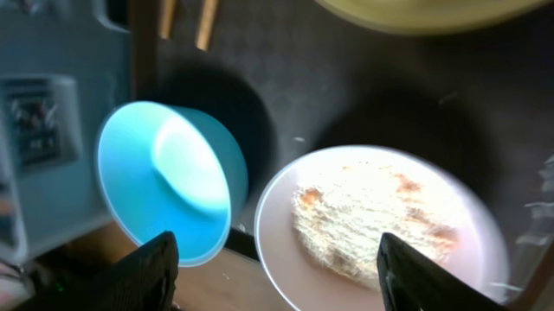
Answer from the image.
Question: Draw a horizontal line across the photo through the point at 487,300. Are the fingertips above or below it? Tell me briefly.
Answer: The fingertips appear above the point at 487,300 in the photo.

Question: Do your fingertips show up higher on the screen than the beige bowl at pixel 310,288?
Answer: Yes.

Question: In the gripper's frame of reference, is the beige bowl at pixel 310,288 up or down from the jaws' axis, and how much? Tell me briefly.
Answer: Move 3.5 inches down.

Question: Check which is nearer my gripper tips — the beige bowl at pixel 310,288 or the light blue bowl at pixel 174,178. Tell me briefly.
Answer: That would be the beige bowl.

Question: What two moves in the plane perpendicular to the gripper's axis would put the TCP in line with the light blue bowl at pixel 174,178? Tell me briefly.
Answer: Move the gripper 3.5 inches left and 2.0 inches down.

